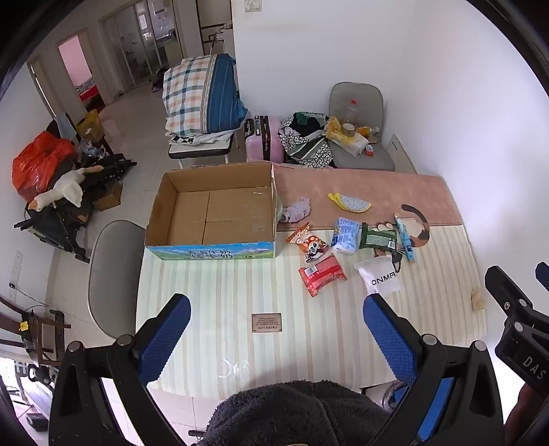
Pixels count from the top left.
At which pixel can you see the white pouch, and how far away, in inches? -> (383, 279), 18.8 inches
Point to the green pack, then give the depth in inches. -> (377, 237), 21.7 inches
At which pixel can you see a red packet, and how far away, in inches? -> (322, 274), 20.0 inches
